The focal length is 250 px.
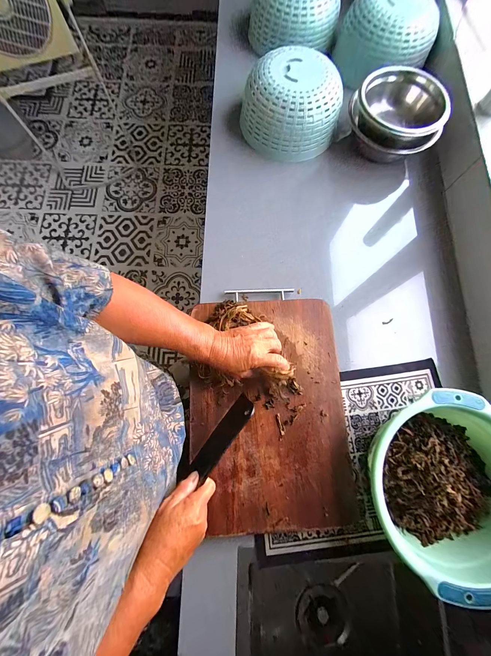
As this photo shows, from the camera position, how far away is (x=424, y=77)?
531 mm

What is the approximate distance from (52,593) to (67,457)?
0.084 metres

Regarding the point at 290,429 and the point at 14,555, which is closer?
the point at 14,555

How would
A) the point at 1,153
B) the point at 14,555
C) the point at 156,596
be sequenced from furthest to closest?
the point at 1,153 → the point at 156,596 → the point at 14,555

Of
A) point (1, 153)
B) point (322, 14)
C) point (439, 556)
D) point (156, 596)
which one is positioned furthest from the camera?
point (1, 153)

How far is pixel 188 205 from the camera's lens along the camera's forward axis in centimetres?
154.2

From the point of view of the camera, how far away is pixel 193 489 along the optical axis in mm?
359

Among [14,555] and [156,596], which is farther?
[156,596]

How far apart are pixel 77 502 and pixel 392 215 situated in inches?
43.59

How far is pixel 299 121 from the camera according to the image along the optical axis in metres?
0.549

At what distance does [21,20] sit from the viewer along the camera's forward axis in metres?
0.953

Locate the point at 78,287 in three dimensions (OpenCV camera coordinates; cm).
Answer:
(-17.7, -4.3, 27.0)

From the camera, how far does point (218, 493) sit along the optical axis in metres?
0.423

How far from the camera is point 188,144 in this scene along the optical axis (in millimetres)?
1670

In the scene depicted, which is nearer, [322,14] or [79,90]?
[322,14]

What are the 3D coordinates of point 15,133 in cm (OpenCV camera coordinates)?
(-123.9, -104.3, 136.9)

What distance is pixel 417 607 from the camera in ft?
1.766

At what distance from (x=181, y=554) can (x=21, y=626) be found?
191 mm

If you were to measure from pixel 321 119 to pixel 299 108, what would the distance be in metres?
0.058

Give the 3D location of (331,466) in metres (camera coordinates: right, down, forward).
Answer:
(0.148, 0.239, 0.440)

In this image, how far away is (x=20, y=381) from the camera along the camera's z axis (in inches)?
7.19

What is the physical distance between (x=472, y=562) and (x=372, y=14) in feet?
3.797

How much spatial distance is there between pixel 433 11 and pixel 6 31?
4.731 feet
